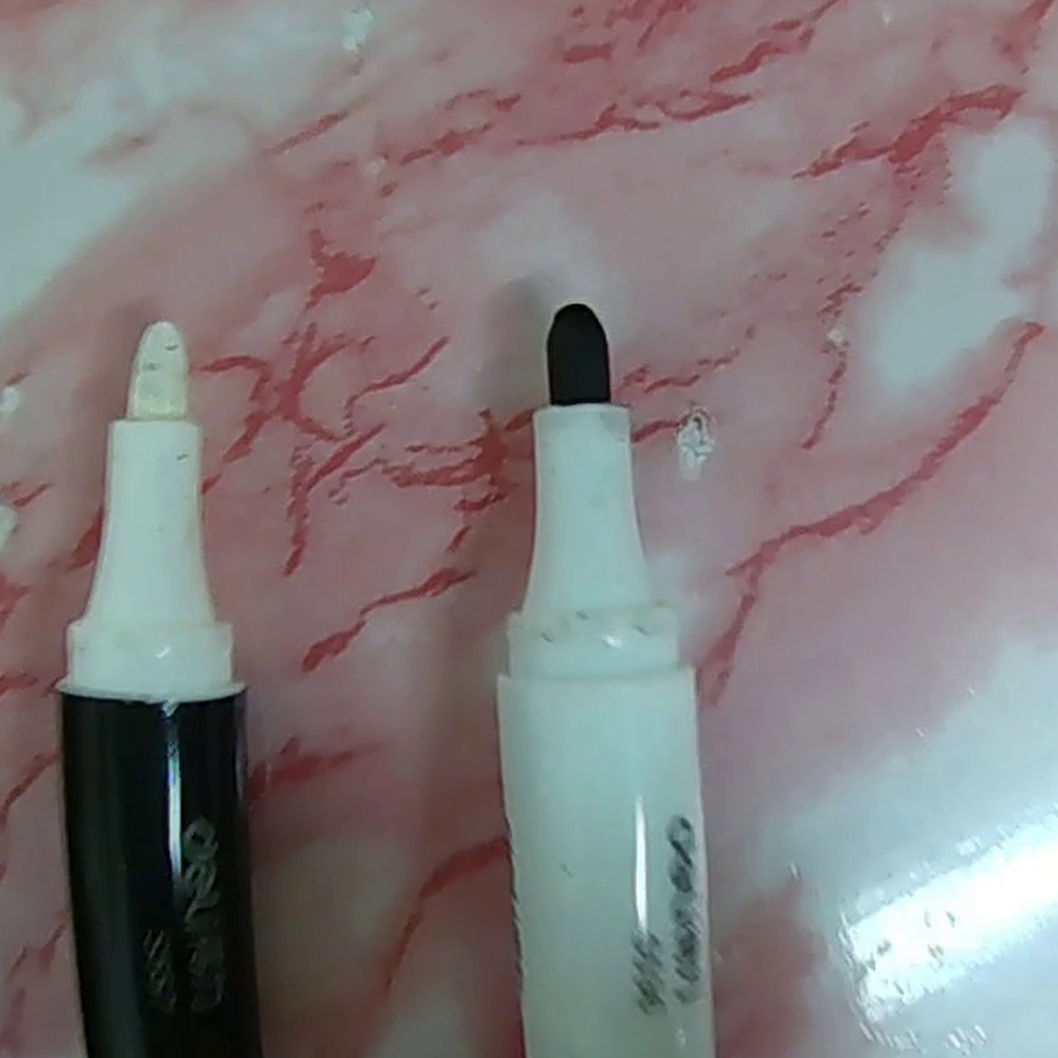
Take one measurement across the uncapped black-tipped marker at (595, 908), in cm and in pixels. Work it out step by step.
Actual size: about 1.4 cm
Opposite edges: (515, 913), (706, 902)
Size in pixels = sqrt((706 - 515)^2 + (913 - 902)^2) = 191 px
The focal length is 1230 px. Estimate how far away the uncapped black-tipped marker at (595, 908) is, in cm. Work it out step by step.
Distance = focal length * actual size / size in pixels = 1230 * 1.4 / 191 = 9.0 cm
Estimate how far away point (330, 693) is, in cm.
9.5
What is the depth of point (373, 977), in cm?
9.6
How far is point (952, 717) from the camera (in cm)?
10.4
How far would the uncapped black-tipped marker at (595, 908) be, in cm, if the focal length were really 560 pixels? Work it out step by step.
Distance = focal length * actual size / size in pixels = 560 * 1.4 / 191 = 4.1 cm
